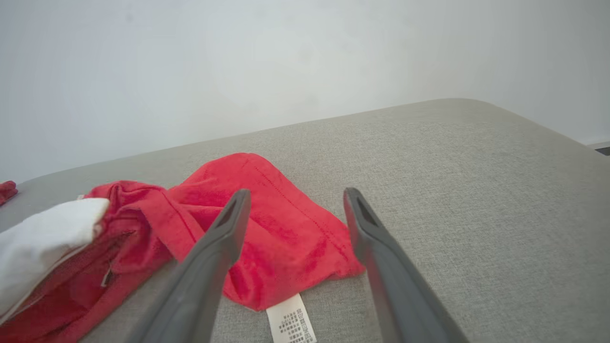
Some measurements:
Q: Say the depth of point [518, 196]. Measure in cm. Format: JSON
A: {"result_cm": 20.8}
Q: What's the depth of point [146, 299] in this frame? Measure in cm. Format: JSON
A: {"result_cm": 18.5}
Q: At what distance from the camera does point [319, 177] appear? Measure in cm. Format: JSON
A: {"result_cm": 27.1}
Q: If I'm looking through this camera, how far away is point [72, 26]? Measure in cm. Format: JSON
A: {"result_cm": 48.3}
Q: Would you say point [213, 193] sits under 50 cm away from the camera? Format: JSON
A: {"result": true}
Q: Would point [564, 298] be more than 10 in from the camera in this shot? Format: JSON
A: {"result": false}
